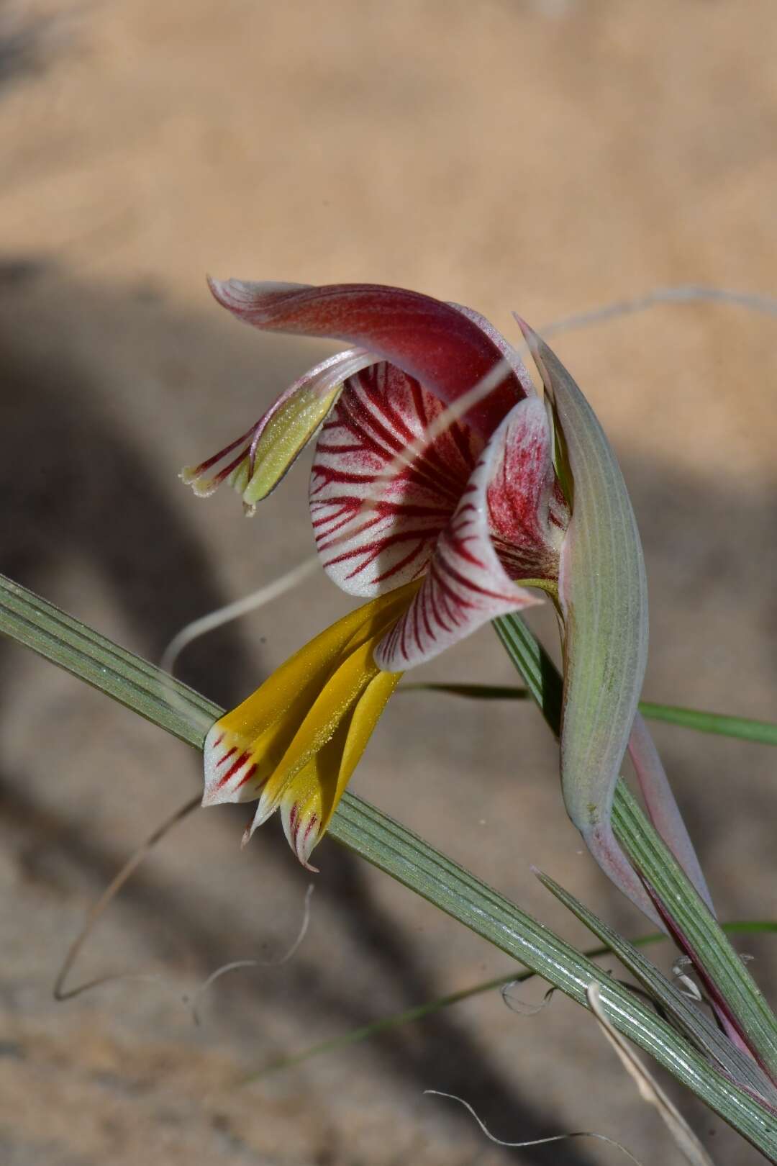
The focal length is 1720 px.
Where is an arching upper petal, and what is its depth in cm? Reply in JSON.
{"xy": [391, 336], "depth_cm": 13.4}
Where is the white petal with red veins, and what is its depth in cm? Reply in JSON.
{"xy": [468, 553], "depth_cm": 12.6}
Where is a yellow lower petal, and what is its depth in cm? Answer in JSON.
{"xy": [296, 707], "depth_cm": 14.7}
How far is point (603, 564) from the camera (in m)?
0.133
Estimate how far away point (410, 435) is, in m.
0.147
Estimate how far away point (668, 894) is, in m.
0.143
